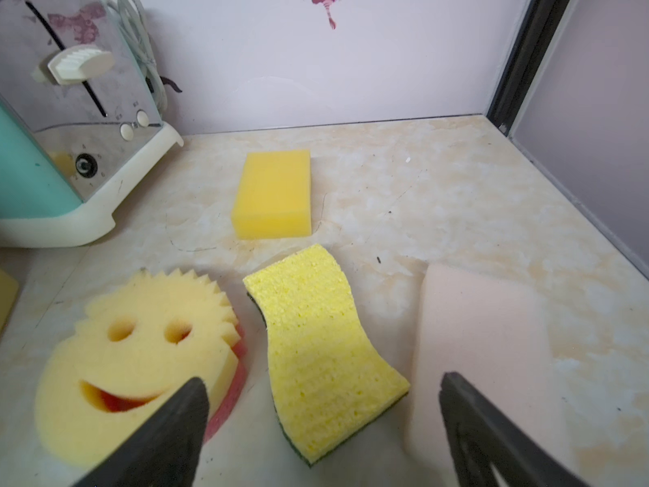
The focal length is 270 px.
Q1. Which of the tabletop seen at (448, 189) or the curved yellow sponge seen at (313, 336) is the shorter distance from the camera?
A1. The curved yellow sponge.

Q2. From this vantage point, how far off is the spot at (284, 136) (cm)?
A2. About 39 centimetres.

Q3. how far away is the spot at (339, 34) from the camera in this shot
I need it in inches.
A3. About 15 inches.

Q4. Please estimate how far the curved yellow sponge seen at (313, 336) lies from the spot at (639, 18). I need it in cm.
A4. About 45 centimetres.

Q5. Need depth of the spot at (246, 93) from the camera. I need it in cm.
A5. About 41 centimetres.

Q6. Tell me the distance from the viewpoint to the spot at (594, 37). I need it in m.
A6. About 0.32 metres.

